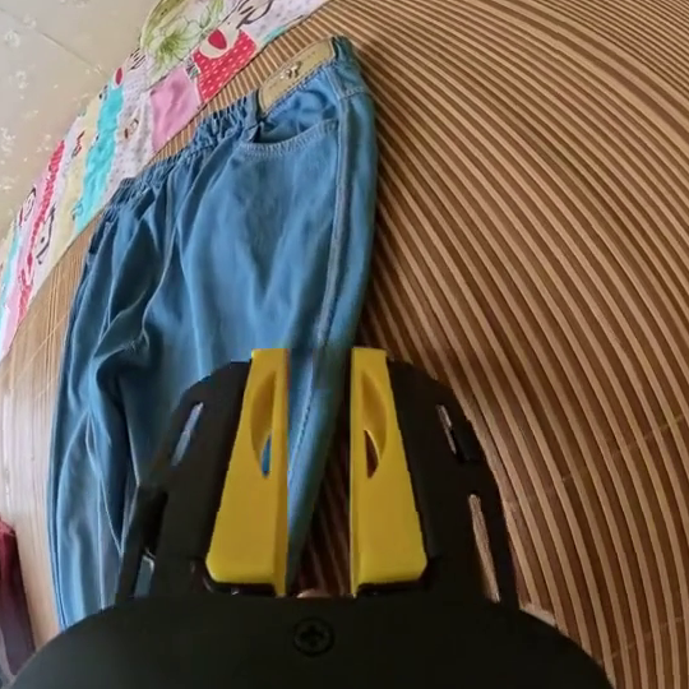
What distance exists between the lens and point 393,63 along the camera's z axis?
247 mm

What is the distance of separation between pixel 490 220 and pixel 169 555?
200mm

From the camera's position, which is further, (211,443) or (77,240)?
(77,240)

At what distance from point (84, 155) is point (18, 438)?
2.082 ft

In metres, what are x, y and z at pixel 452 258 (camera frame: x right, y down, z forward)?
(0.058, -0.046, 0.186)

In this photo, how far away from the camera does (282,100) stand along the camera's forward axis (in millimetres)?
256

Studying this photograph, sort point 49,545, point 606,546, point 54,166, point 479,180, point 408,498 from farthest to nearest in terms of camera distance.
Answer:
point 54,166 > point 49,545 > point 479,180 > point 606,546 > point 408,498

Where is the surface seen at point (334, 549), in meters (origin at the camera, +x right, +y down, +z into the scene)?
(-0.003, 0.104, 0.164)

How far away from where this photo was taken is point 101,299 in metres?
0.333

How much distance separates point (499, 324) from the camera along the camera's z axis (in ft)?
0.543

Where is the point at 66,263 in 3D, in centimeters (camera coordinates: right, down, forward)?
(-44.9, -13.9, 46.7)

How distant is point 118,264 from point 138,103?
1.582 ft

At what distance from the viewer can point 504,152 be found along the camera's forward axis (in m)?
0.186

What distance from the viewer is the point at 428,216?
198 mm

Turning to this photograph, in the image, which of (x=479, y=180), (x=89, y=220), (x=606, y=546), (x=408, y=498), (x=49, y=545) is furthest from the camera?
(x=89, y=220)

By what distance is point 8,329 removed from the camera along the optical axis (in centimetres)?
62.0

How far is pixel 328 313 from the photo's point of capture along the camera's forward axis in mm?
185

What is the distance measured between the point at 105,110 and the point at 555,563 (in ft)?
3.670

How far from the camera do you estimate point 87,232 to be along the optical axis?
45.2 centimetres

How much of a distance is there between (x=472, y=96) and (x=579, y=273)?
0.480 ft

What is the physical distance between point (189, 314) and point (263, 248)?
81 mm

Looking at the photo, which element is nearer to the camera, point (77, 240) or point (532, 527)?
point (532, 527)

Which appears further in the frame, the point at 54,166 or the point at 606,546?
the point at 54,166
